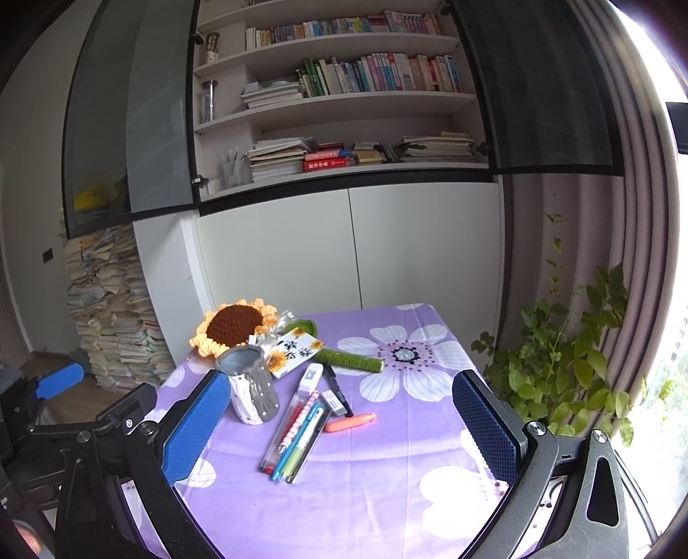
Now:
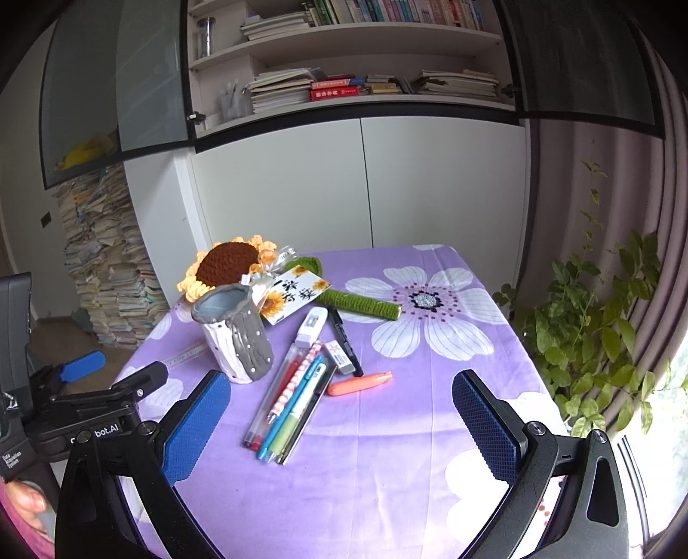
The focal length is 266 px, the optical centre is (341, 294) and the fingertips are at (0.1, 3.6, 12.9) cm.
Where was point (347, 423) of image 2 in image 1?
[341, 451]
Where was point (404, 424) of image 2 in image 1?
[386, 451]
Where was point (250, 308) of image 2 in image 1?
[263, 365]
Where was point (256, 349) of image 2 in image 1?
[267, 397]
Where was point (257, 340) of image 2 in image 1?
[268, 390]
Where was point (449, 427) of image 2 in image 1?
[422, 451]
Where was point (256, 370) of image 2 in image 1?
[267, 413]
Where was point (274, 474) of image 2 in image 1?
[285, 491]
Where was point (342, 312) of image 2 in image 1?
[335, 367]
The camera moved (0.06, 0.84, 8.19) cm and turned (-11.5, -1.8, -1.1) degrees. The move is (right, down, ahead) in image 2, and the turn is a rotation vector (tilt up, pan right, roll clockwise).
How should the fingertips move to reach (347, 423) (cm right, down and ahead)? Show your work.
In image 1: (341, 451)
Lens distortion: too large to triangulate
Depth by eye ≈ 23.2 cm
Right of the camera ≈ 0.6 cm
Down from the camera ≈ 12.3 cm
Offset = (right, down, depth) − fingertips = (0.6, 12.3, 23.2) − (0.1, 3.6, 12.9) = (0.5, 8.7, 10.3) cm
If I closed now, would that point be between the fingertips? no
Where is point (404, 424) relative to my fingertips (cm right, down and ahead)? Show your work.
In image 1: (386, 451)
Lens distortion: too large to triangulate
Depth by eye ≈ 22.1 cm
Right of the camera ≈ 5.9 cm
Down from the camera ≈ 12.1 cm
Offset = (right, down, depth) − fingertips = (5.9, 12.1, 22.1) − (0.1, 3.6, 12.9) = (5.8, 8.5, 9.2) cm
If I closed now, would that point be between the fingertips? no
